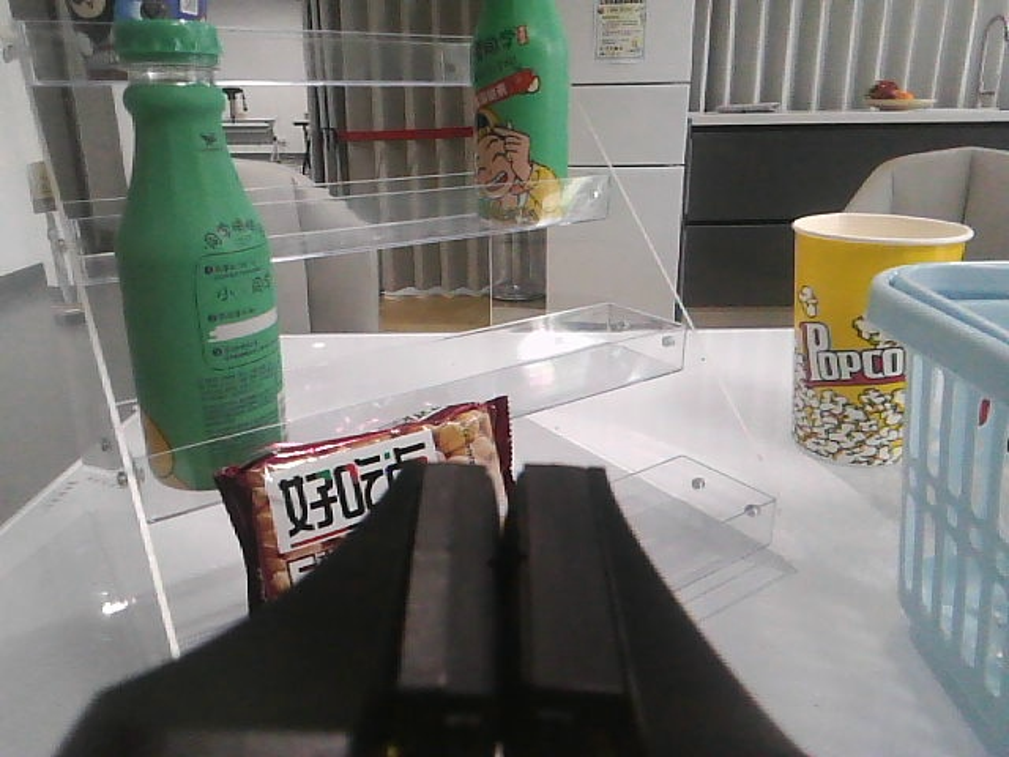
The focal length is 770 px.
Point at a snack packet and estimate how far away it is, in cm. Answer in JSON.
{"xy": [300, 497], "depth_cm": 32.8}
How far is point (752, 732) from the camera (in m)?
0.067
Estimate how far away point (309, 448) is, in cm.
34.1
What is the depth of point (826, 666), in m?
0.386
